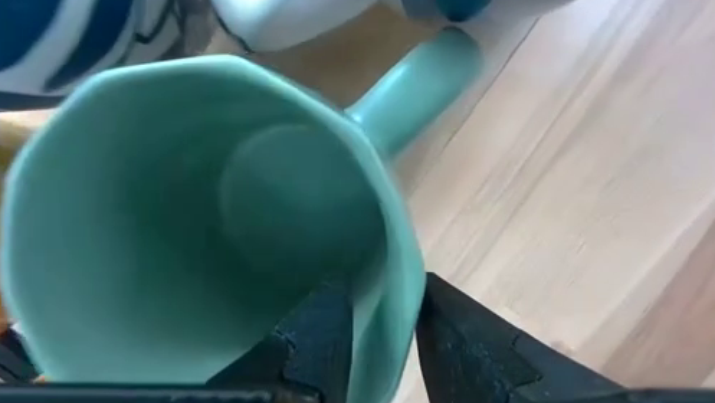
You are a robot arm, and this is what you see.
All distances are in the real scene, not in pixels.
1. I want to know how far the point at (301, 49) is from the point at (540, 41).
I get 4.2 inches.
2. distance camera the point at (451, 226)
Its depth is about 8.8 inches.
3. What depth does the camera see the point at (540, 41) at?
Roughly 8.1 inches from the viewpoint.
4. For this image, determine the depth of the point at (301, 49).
Close to 8.5 inches.
